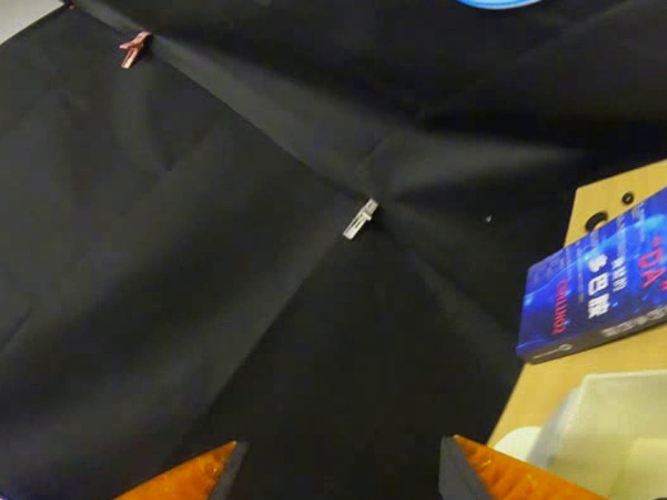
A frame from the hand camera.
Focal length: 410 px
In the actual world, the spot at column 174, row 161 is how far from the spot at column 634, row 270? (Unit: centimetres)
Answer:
84.2cm
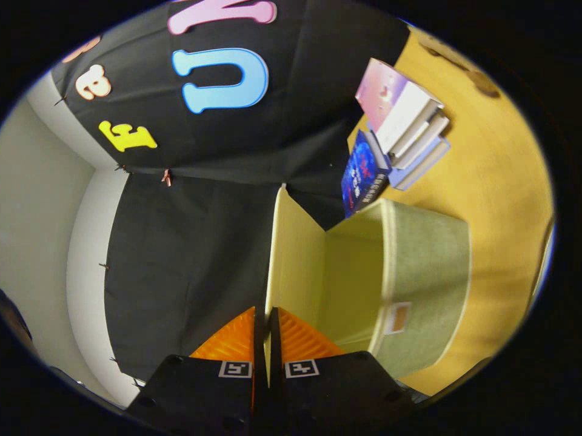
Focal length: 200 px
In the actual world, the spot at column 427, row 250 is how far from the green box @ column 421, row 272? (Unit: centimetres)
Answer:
3.0cm
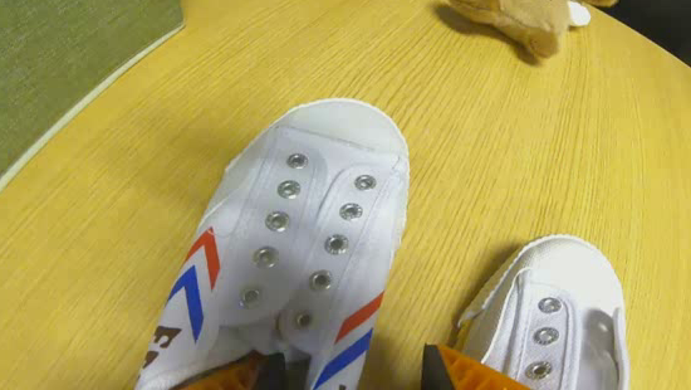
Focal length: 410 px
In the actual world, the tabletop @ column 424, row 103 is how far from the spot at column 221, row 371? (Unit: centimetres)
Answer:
24.2cm
